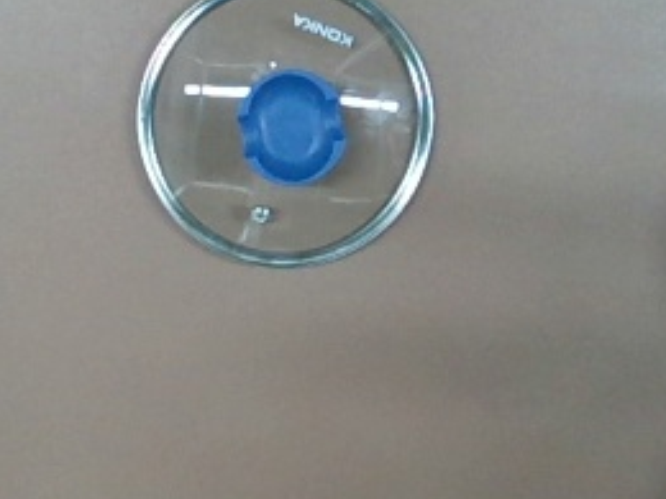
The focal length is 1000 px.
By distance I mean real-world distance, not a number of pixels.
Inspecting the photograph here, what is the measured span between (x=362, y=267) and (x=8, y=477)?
0.258 metres

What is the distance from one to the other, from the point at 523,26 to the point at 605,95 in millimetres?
65

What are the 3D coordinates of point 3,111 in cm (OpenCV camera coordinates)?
(-19.3, -8.1, 56.8)

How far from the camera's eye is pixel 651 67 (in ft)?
1.993

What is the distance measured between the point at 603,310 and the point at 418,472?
0.154 meters

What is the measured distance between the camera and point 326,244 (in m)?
0.604

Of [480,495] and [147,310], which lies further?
[480,495]

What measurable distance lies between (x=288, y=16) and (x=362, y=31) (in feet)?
0.146

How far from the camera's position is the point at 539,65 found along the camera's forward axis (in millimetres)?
599

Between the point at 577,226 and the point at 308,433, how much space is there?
21.0 cm

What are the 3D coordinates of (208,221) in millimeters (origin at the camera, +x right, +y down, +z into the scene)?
(-75, -17, 594)

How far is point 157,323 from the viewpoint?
603mm

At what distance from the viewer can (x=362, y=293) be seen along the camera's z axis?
61.4cm

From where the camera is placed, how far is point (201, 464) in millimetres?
623

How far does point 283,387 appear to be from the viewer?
0.620 metres

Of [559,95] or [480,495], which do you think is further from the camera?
[480,495]

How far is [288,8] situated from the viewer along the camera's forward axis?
576 mm

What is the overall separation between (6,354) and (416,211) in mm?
265

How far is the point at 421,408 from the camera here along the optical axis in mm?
632

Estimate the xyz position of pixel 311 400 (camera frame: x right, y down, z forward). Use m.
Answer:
(-0.015, 0.094, 0.623)
